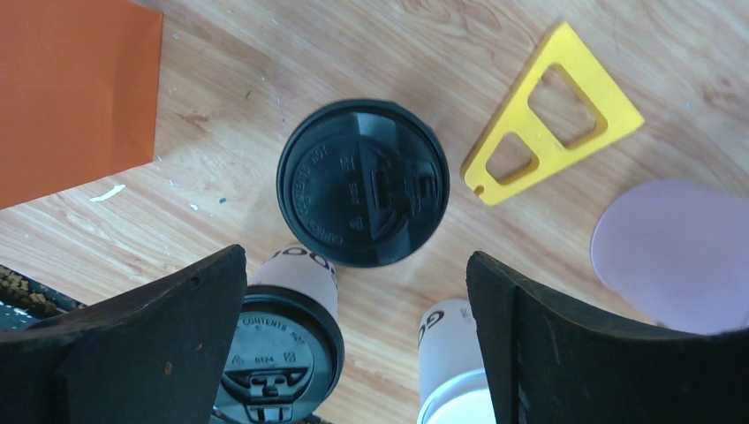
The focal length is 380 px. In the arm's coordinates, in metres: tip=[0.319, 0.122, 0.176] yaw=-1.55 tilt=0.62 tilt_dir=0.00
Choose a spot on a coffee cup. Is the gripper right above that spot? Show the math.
Coffee cup: at (453, 388)
Spot straight below the gripper: (358, 223)
Offset right in the picture: about 0.055 m
Offset up in the picture: about -0.104 m
Picture right, in the arm's axes = (cos(yaw), sin(yaw)) = (cos(-1.55), sin(-1.55)) = (0.021, -1.000)
Picture up, in the arm's axes = (-sin(yaw), cos(yaw)) = (1.000, 0.021)
Move = offset right * picture right + offset up * picture up = 0.055 * (0.021, -1.000) + (-0.104) * (1.000, 0.021) = (-0.103, -0.057) m
New position = tip + move = (0.319, 0.122) + (-0.103, -0.057) = (0.216, 0.065) m
Length of the move = sqrt((-0.103)^2 + (-0.057)^2) = 0.118 m
Lined up (within 0.02 m)? 0.118 >= 0.02, so no
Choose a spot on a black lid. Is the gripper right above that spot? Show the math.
Black lid: at (362, 178)
Spot straight below the gripper: (358, 223)
Offset right in the picture: about 0.002 m
Offset up in the picture: about 0.023 m
Picture right, in the arm's axes = (cos(yaw), sin(yaw)) = (cos(-1.55), sin(-1.55)) = (0.021, -1.000)
Picture up, in the arm's axes = (-sin(yaw), cos(yaw)) = (1.000, 0.021)
Move = offset right * picture right + offset up * picture up = 0.002 * (0.021, -1.000) + 0.023 * (1.000, 0.021) = (0.023, -0.002) m
New position = tip + move = (0.319, 0.122) + (0.023, -0.002) = (0.342, 0.120) m
Length of the move = sqrt(0.023^2 + (-0.002)^2) = 0.023 m
Lined up (within 0.02 m)? 0.023 >= 0.02, so no
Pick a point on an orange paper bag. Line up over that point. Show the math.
Orange paper bag: at (81, 44)
Spot straight below the gripper: (358, 223)
Offset right in the picture: about -0.149 m
Offset up in the picture: about 0.091 m
Picture right, in the arm's axes = (cos(yaw), sin(yaw)) = (cos(-1.55), sin(-1.55)) = (0.021, -1.000)
Picture up, in the arm's axes = (-sin(yaw), cos(yaw)) = (1.000, 0.021)
Move = offset right * picture right + offset up * picture up = -0.149 * (0.021, -1.000) + 0.091 * (1.000, 0.021) = (0.088, 0.151) m
New position = tip + move = (0.319, 0.122) + (0.088, 0.151) = (0.407, 0.273) m
Length of the move = sqrt(0.088^2 + 0.151^2) = 0.175 m
Lined up before moving (within 0.02 m)? 0.175 >= 0.02, so no
